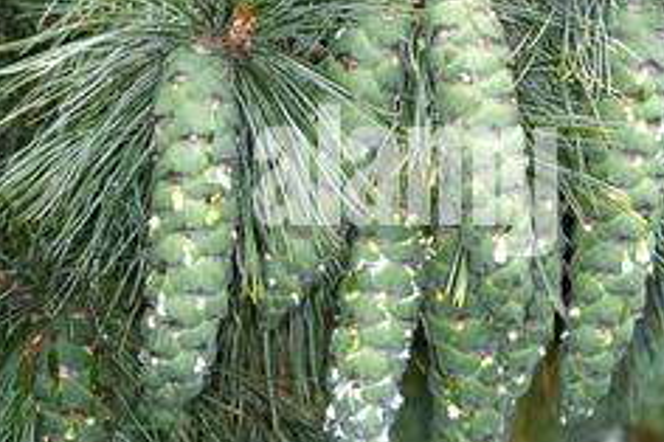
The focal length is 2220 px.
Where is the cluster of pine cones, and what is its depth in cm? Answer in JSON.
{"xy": [415, 254], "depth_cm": 73.1}
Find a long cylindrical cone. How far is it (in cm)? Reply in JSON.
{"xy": [623, 198], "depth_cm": 73.8}
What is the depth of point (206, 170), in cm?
72.4
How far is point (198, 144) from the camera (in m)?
0.724
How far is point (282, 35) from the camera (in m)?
0.754
